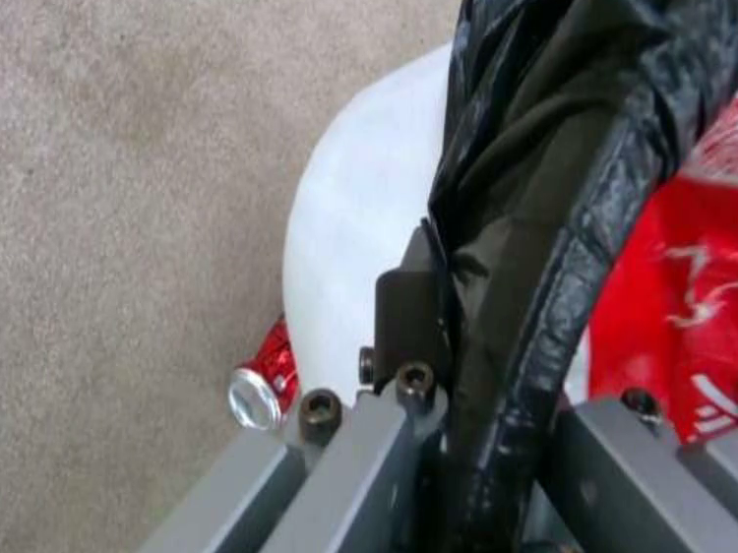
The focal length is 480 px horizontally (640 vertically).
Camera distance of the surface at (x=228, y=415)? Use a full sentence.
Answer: From where the picture was taken, the surface at (x=228, y=415) is about 46.2 cm away.
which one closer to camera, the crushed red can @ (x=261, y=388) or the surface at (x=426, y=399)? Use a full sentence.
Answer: Comparing the crushed red can @ (x=261, y=388) with the surface at (x=426, y=399), the nearer to the camera is the surface at (x=426, y=399).
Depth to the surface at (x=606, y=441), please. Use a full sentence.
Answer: The z-distance from the camera to the surface at (x=606, y=441) is 8.2 cm.
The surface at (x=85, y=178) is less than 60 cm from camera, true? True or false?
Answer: true
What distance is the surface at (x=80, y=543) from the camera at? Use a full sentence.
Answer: The estimated depth of the surface at (x=80, y=543) from the camera is 38.7 cm.
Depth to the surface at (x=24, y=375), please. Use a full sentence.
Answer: The distance from the camera to the surface at (x=24, y=375) is 37.6 cm.
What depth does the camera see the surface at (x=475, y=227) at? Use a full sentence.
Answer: The distance between the camera and the surface at (x=475, y=227) comes out to 11.3 cm.
